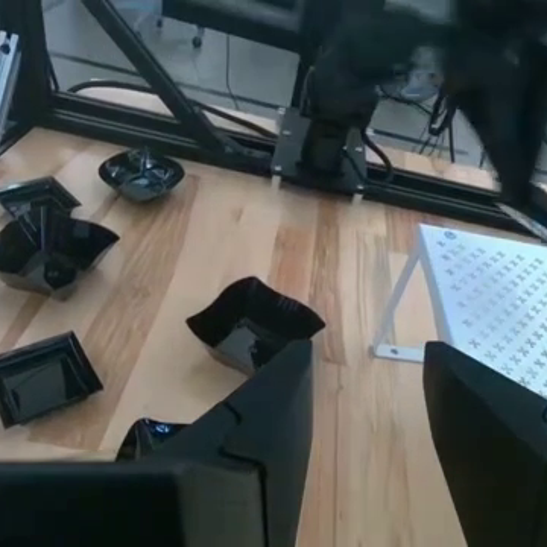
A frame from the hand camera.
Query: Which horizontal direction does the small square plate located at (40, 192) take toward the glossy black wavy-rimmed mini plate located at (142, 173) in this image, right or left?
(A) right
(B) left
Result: (A) right
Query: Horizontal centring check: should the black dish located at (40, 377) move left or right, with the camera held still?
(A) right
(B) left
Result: (A) right
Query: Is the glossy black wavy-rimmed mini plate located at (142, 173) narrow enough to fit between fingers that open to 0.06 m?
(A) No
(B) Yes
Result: (A) No
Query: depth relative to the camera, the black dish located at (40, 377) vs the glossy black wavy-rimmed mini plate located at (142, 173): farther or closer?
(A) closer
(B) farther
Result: (A) closer
